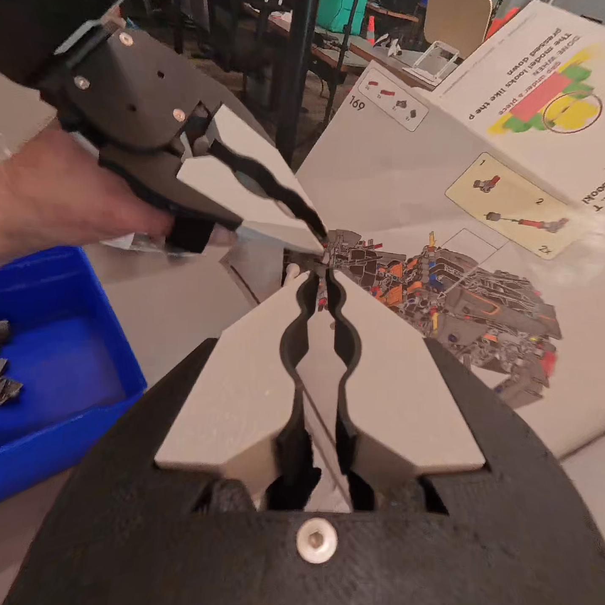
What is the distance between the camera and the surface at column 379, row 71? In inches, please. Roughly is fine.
It's roughly 9 in from the lens.
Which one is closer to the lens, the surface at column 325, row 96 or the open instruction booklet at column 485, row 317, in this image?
It's the open instruction booklet at column 485, row 317.
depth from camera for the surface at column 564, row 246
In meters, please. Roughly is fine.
Looks like 0.17 m.
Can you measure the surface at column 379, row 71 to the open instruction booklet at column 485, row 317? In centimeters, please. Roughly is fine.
Estimated: 19 cm.
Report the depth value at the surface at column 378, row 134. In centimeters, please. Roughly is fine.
It's roughly 24 cm from the lens.
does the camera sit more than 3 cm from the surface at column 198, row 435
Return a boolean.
True
